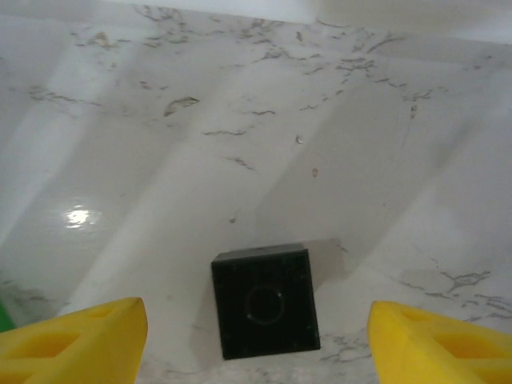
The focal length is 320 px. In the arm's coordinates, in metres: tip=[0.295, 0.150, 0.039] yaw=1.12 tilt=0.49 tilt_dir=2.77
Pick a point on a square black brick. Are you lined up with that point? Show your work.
Square black brick: pixel (266, 302)
Going straight down, the gripper lands at: (259, 308)
Offset right in the image ≈ 0.002 m
Offset up in the image ≈ 0.002 m
Image right, in the arm's axes = (cos(yaw), sin(yaw)) = (cos(1.12), sin(1.12)) = (0.436, 0.900)
Image up, in the arm's axes = (-sin(yaw), cos(yaw)) = (-0.900, 0.436)
Move = offset right * image right + offset up * image up = 0.002 * (0.436, 0.900) + 0.002 * (-0.900, 0.436) = (-0.001, 0.003) m
Target = tip + move = (0.295, 0.150) + (-0.001, 0.003) = (0.294, 0.153) m
Distance to move = sqrt((-0.001)^2 + 0.003^2) = 0.003 m
Lined up (within 0.02 m)? 0.003 < 0.02, so yes
